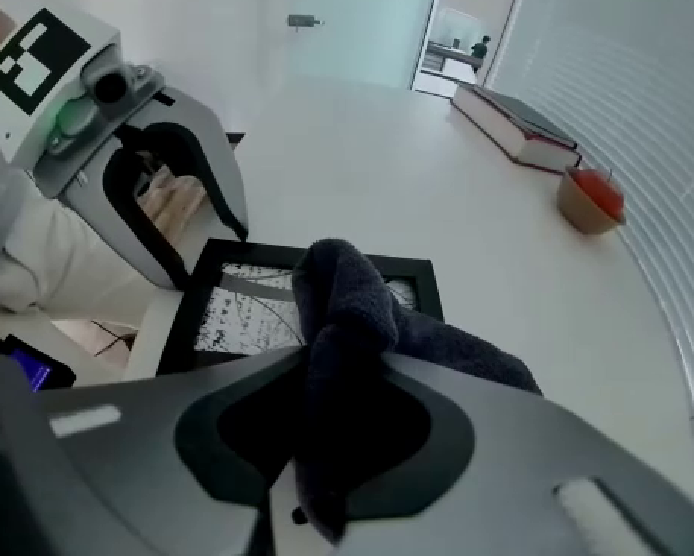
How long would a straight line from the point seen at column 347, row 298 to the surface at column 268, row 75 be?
1825 mm

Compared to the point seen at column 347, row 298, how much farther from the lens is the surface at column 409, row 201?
116 mm

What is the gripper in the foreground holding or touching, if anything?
It is holding a dark, fuzzy piece of cloth.

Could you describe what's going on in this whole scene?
A gripper in the foreground has a dark, fuzzy cloth between its jaws, above a black-framed item on a white surface. Another grey gripper with a black-and-white marker is at the left, and a thick book and a small bowl with something red in it sit at the right near window blinds. In the background there is a pale door and an opening through which a person can be seen.

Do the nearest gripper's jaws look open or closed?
They look closed around something, rather than wide open.

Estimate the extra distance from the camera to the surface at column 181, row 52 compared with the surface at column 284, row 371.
800 mm

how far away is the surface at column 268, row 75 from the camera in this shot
1150 mm

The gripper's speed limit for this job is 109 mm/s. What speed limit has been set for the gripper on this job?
The speed limit is 109 mm/s.

